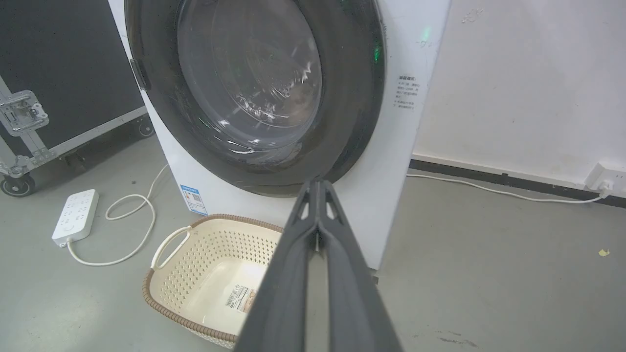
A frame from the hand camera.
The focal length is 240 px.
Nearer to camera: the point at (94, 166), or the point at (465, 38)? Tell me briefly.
Closer: the point at (465, 38)
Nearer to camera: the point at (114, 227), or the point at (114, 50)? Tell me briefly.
Closer: the point at (114, 227)
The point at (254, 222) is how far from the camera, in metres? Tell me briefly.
The point at (254, 222) sits about 0.57 metres away.
